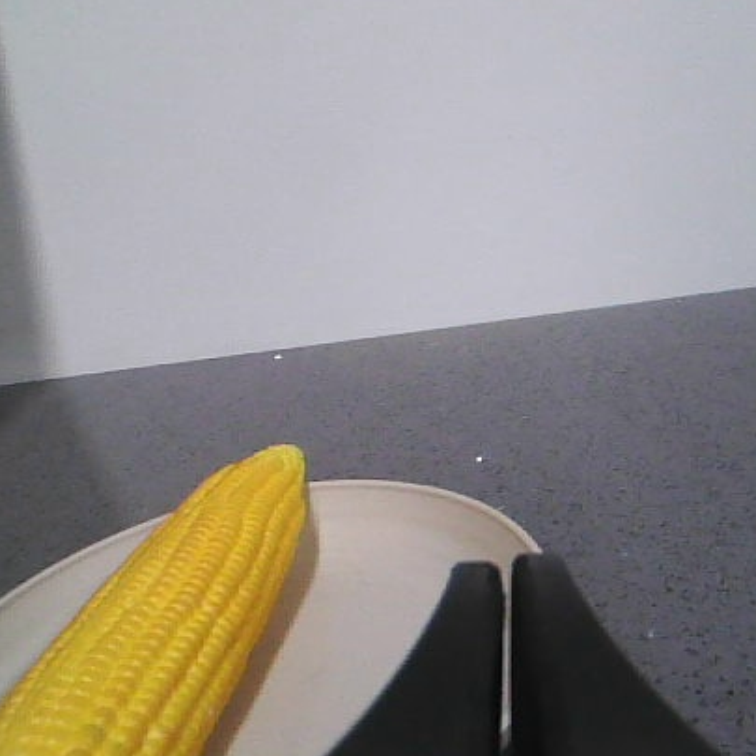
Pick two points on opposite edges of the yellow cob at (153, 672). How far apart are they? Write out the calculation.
True size ≈ 4.9 cm
Endpoints: (79, 613), (216, 723)
Apparent size = √((216 − 79)² + (723 − 613)²) = 176 px
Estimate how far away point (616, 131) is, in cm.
60.4
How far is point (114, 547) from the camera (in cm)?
33.4
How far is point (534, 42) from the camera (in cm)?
58.4
